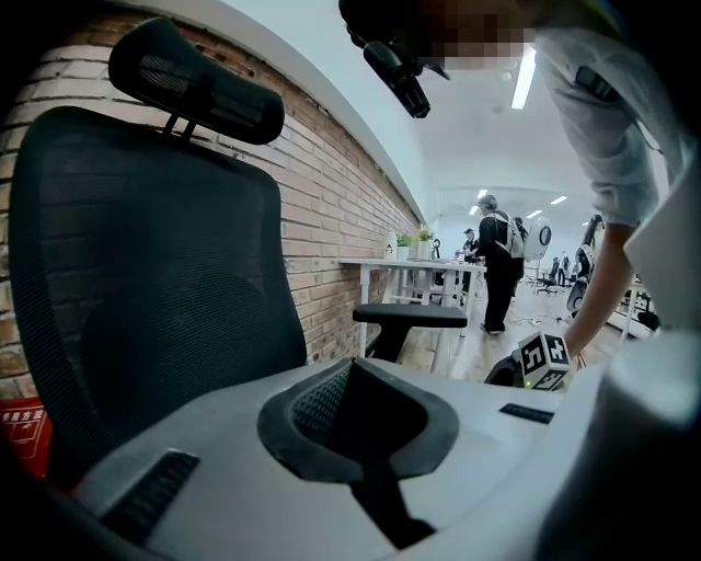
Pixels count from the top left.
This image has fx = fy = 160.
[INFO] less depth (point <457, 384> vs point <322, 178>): Point <457, 384>
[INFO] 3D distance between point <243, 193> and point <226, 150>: 19 centimeters
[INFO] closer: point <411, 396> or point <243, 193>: Point <411, 396>
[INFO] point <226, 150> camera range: 34 centimeters
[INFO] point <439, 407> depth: 5 centimeters
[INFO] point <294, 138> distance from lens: 53 centimeters
